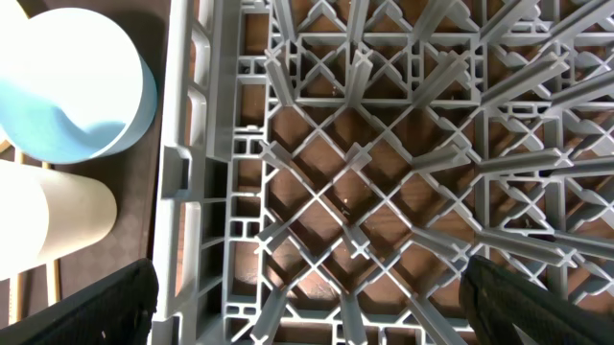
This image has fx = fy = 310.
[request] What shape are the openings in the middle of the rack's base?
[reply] Mostly diamond-shaped
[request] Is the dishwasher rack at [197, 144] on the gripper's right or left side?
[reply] left
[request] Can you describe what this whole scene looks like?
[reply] A grey plastic rack with rows of upright prongs and a crisscross lattice base fills most of the view, with a brown surface showing through the gaps. To its left are a light blue round item and a cream-coloured one, partly cut off by the edge of the photo. Two dark gripper fingers reach in from the bottom corners.
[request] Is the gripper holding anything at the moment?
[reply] No, nothing is held between its two dark fingers.
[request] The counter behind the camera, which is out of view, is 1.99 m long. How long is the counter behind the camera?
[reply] 1.99 m
